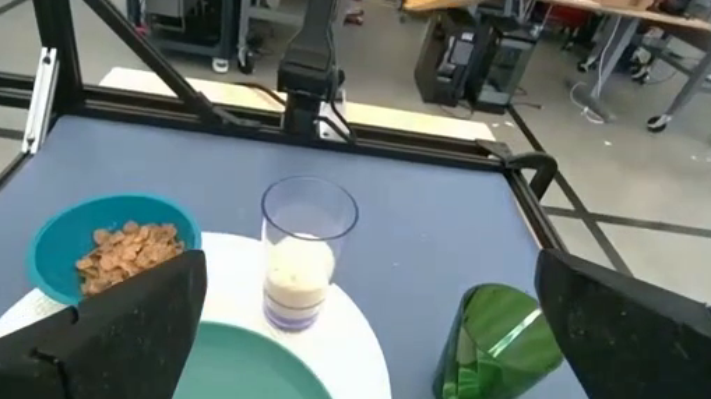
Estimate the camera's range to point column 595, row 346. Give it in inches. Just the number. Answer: 3.5
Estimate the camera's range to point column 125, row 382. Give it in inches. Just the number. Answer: 2.7
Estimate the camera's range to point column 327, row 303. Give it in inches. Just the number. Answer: 19.6
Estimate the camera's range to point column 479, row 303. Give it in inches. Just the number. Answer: 16.2
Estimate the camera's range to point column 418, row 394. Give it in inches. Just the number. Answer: 17.3
